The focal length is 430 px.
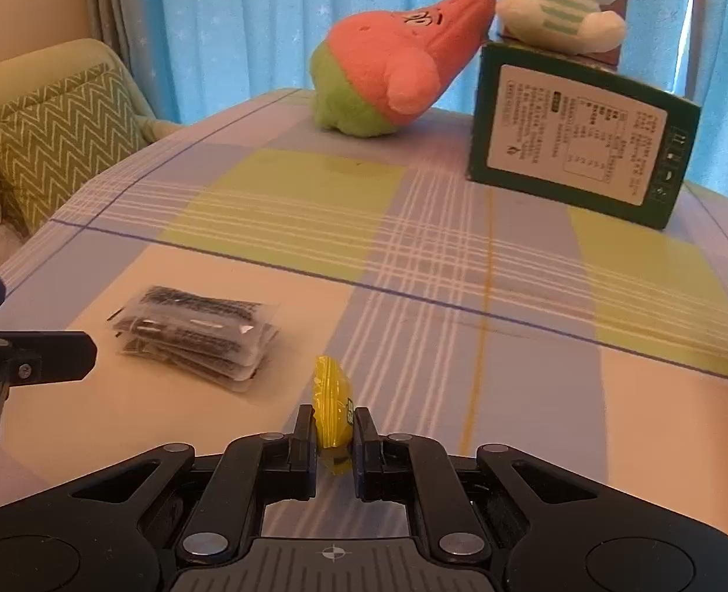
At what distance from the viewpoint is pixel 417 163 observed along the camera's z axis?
1.296ft

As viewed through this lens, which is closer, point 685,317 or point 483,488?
point 483,488

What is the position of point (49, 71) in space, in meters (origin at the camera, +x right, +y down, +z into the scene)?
(-0.771, -0.581, 0.786)

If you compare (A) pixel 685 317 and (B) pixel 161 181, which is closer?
(A) pixel 685 317

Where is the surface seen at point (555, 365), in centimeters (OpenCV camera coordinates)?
(10.1, 3.5, 21.3)

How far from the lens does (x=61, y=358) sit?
0.124m

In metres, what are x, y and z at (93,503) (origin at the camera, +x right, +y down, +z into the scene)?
(-0.044, 0.034, 0.056)

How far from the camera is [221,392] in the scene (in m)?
0.189

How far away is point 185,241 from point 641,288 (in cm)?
32.1

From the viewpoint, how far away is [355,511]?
151 mm

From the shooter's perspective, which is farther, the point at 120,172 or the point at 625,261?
the point at 120,172

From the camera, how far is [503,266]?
27.5cm

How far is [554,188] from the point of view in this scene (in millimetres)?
352

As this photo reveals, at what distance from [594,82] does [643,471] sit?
288mm

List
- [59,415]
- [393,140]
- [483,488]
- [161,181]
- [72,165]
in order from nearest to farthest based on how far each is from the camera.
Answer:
[483,488] < [59,415] < [161,181] < [393,140] < [72,165]

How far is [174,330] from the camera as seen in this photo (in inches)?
7.41

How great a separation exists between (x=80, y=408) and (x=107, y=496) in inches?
5.45

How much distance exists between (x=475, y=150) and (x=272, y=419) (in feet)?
0.932

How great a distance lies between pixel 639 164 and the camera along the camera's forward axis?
315 mm

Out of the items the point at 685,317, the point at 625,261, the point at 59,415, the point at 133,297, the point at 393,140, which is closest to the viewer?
the point at 59,415

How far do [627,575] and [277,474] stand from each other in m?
0.069

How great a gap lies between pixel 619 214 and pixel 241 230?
32.1 cm

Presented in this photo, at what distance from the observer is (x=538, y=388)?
0.660 ft
